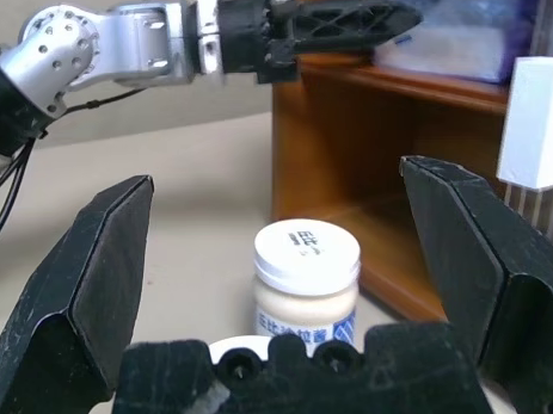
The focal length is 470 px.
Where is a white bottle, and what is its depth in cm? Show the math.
Position in the image: (305, 259)
Opposite edges: (255, 286), (357, 286)
Size in the image = 357 - 255 = 102 px
Actual size ≈ 5.2 cm
Distance from the camera = focal length * actual size / size in the image = 470 * 5.2 / 102 = 24.0 cm
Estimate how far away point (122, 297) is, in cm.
8.4
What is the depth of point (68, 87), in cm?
28.9
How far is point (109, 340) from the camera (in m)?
0.076
